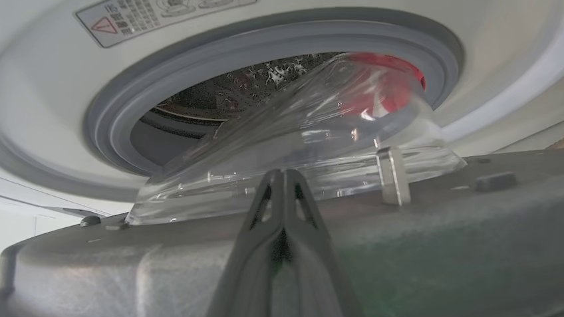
Tell me how far it is between point (522, 53) and point (256, 11). Measure in cm. Return JSON. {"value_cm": 18}
Estimate how far from the lens point (256, 11) is. Measure in cm. Return JSON. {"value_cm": 16}
how far between point (291, 36) and point (525, 50)
Measure in cm. Return JSON. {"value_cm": 16}
How far does point (525, 50) lie from the point of view of this shot? Measure in cm. Return JSON. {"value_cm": 22}
What is the direct line distance between point (454, 42) and point (431, 8)? Measure in cm. Return JSON. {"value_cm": 4}
How far back from the lens is point (481, 129)? Measure in cm. Return JSON. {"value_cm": 34}
51cm: is point (454, 42) farther than that from the camera? Return JSON. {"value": false}
